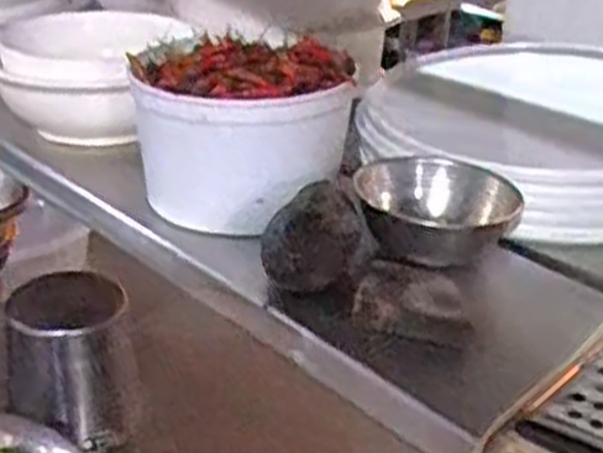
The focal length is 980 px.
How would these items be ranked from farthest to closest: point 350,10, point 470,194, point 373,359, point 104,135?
point 350,10, point 104,135, point 470,194, point 373,359

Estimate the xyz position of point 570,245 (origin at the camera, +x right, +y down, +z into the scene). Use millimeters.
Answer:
(202, 15, 751)

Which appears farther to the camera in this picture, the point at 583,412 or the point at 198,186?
the point at 198,186

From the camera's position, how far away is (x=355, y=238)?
0.659 metres

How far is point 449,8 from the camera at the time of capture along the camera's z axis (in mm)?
2764

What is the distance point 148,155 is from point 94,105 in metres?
0.105

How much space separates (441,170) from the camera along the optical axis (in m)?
0.722

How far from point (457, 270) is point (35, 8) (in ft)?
2.059

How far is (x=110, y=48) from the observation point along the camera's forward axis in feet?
3.192

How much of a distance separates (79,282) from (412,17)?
196.3 cm

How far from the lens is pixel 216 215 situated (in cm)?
74.1

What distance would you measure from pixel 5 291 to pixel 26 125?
23.2 centimetres

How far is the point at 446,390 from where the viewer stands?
655 millimetres

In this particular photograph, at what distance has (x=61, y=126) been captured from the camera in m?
0.853

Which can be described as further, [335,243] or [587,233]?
[587,233]

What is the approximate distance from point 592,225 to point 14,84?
18.96 inches

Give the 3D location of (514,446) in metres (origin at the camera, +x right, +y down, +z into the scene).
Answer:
(0.107, 0.110, 0.496)

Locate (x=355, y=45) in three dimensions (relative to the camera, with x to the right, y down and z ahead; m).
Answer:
(0.053, -0.180, 0.992)

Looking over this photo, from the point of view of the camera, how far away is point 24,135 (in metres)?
0.876

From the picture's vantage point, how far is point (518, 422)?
516 millimetres

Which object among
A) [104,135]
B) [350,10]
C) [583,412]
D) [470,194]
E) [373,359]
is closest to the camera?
[583,412]

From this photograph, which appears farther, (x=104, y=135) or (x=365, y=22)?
(x=365, y=22)

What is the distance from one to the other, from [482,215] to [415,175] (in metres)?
0.061
